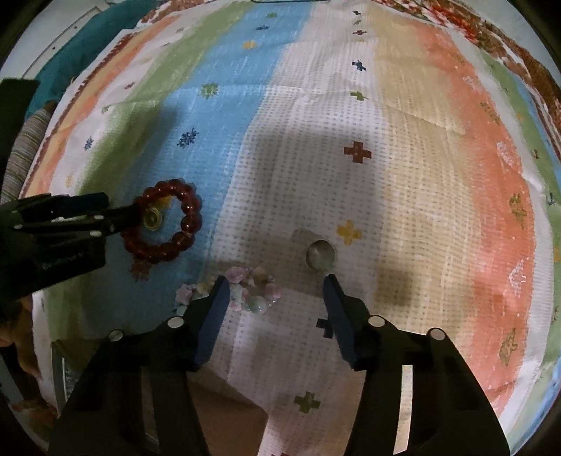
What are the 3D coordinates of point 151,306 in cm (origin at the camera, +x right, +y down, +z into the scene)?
(-9.4, 5.7, 13.1)

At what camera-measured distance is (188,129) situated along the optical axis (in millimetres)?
167

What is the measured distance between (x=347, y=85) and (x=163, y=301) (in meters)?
0.234

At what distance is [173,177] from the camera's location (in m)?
0.156

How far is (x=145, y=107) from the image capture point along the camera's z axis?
0.621 feet

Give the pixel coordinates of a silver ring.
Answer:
(319, 255)

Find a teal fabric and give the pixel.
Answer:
[74,60]

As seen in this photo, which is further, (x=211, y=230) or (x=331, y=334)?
(x=211, y=230)

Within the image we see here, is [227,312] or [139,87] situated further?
[139,87]

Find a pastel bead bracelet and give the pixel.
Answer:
(241, 289)

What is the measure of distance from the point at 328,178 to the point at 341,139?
3.6 centimetres

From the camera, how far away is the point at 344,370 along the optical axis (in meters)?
0.105

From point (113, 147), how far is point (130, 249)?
138mm

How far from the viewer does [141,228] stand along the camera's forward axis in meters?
0.149

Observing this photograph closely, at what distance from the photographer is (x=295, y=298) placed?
12.1 centimetres

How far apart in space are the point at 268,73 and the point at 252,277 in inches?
7.45

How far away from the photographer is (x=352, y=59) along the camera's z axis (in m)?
0.168

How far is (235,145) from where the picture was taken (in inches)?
6.05

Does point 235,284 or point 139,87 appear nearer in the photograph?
point 235,284

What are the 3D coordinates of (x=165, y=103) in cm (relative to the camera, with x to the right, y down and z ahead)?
(-12.7, -14.0, 18.5)
